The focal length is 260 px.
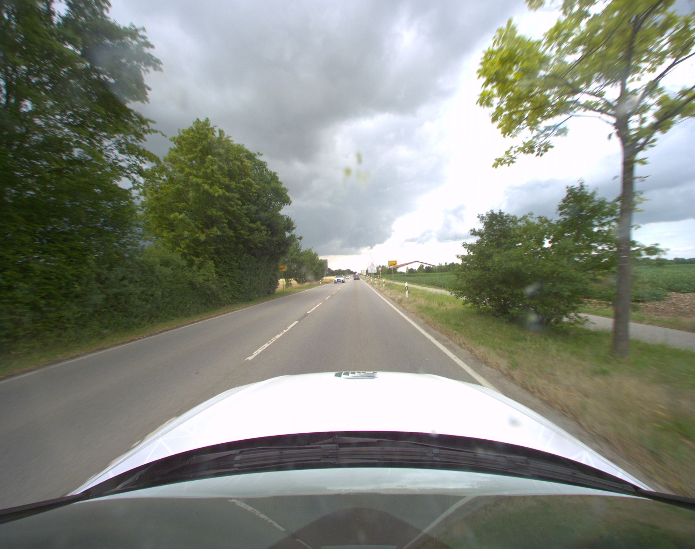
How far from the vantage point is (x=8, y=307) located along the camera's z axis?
5.72 metres

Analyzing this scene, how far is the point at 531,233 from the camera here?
215 inches

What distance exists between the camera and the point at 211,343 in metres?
6.17

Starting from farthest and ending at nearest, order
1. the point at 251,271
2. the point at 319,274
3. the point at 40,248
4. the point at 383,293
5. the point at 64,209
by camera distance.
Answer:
1. the point at 319,274
2. the point at 383,293
3. the point at 251,271
4. the point at 64,209
5. the point at 40,248

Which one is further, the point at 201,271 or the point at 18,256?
the point at 201,271

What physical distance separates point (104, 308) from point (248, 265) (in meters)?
9.10

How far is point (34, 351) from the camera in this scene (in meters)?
6.15

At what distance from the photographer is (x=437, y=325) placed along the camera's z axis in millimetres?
6937

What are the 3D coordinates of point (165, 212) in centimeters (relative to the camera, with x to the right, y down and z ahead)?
(-870, -275, 1210)

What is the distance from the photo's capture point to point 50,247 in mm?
6440

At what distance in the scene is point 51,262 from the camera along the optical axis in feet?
21.2

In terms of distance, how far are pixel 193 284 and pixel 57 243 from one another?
566cm

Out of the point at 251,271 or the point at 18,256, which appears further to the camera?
the point at 251,271

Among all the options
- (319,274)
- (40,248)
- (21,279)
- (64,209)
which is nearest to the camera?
(21,279)

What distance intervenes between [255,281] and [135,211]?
36.7ft

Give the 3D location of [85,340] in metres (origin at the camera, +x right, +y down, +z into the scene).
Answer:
(-7.04, 1.77, 6.87)

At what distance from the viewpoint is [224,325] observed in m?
8.85

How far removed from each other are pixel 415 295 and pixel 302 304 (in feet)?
23.6

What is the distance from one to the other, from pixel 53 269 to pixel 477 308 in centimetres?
1208

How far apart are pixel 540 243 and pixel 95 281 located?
1245 cm

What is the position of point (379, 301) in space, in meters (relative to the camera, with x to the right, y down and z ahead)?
(1.61, 1.64, 15.42)

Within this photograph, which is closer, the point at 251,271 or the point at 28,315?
the point at 28,315

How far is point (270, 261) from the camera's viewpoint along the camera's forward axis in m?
22.3
